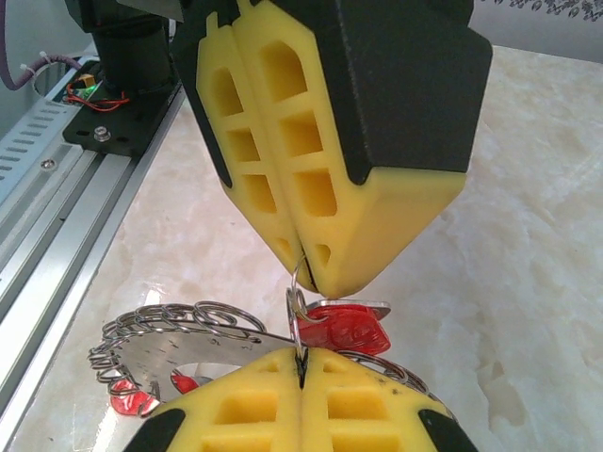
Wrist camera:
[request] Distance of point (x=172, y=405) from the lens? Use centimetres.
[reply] I'd estimate 6.5 centimetres.
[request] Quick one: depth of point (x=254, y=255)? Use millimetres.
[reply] The camera is 276 millimetres from point (x=254, y=255).
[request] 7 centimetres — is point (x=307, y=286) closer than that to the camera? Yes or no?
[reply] no
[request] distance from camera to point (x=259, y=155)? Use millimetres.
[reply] Approximately 84 millimetres.
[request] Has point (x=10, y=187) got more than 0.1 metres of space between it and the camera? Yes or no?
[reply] yes
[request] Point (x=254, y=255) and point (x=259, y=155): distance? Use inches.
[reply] Roughly 7.8 inches.
